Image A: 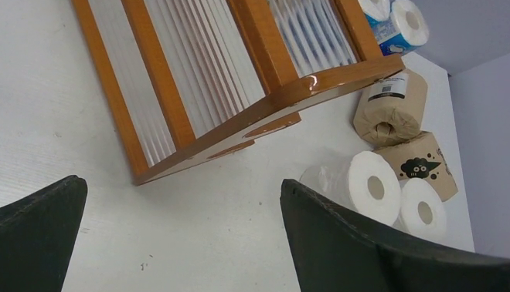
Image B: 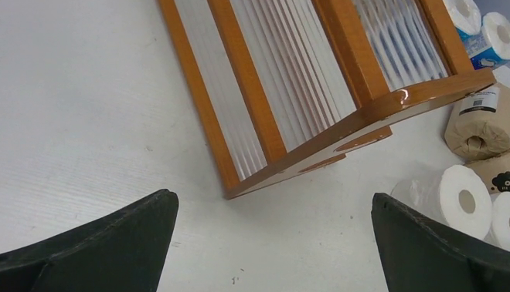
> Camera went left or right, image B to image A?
Right.
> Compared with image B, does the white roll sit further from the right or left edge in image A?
Right.
